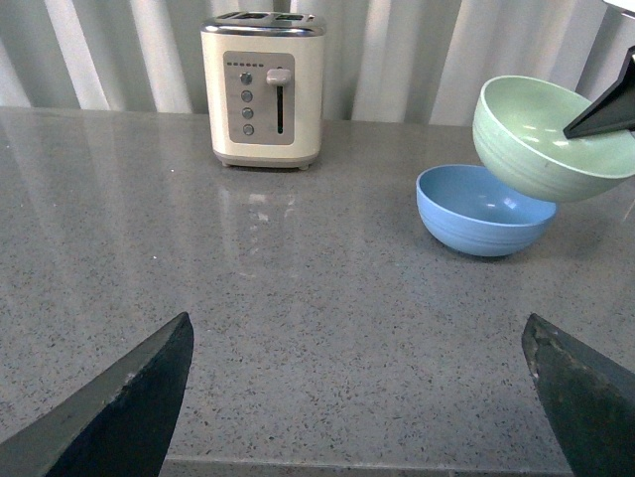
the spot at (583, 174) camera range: 27.8 cm.
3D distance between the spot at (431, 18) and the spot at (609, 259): 51.6 cm.
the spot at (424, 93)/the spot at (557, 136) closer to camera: The spot at (557, 136).
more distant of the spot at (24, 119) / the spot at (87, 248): The spot at (24, 119).
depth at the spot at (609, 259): 40.2 cm.
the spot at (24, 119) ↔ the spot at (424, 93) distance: 75.0 cm.
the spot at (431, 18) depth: 69.3 cm.
